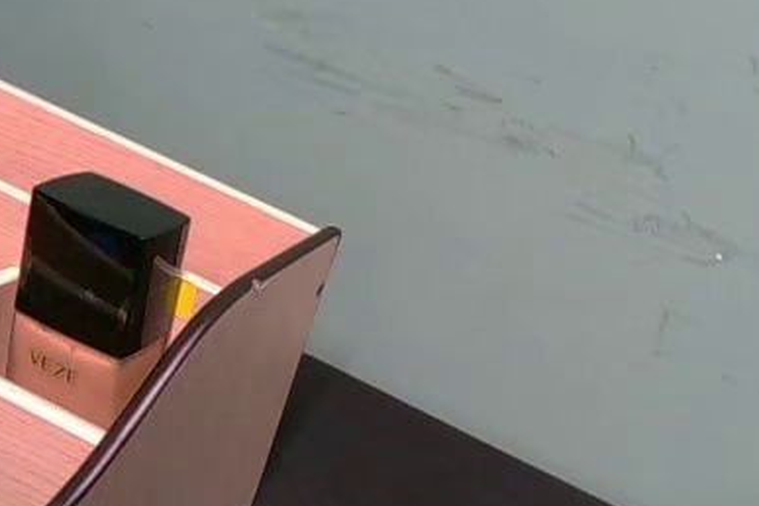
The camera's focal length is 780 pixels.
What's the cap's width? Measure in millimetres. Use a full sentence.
The real-world width of the cap is close to 41 mm.
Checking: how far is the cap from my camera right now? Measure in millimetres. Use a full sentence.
The distance between the camera and the cap comes out to 212 mm.
